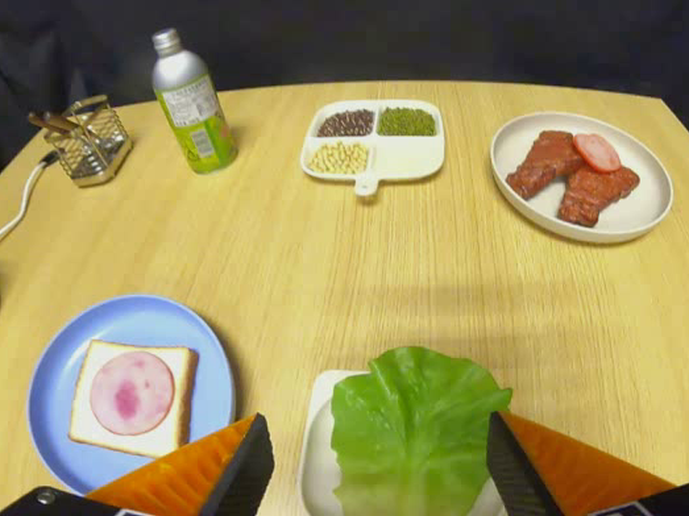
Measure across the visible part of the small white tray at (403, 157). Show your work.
Real span ~ 16.5 cm
Edge pixels: (299, 150), (444, 146)
Span in pixels = sqrt((444 - 299)**2 + (150 - 146)**2) = 145 px
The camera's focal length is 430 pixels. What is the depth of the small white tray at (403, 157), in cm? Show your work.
Distance from the camera = focal length * real span / span in pixels = 430 * 16.5 / 145 = 48.9 cm
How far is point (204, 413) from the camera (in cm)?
27.8
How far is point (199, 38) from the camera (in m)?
0.64
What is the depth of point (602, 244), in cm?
36.7
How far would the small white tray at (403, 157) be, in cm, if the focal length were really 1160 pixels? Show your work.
Distance from the camera = focal length * real span / span in pixels = 1160 * 16.5 / 145 = 132.0 cm
